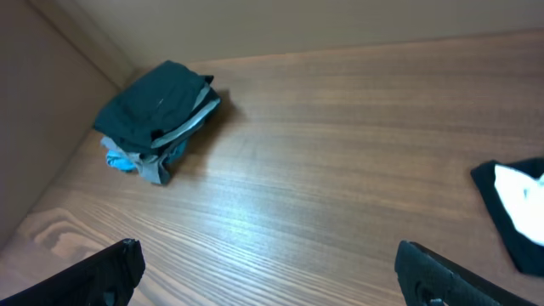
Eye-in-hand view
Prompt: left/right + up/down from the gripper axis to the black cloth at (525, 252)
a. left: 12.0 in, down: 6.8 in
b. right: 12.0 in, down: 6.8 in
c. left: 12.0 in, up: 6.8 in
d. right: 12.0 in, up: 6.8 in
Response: b

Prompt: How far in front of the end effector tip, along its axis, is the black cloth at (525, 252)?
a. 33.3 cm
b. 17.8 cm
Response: b

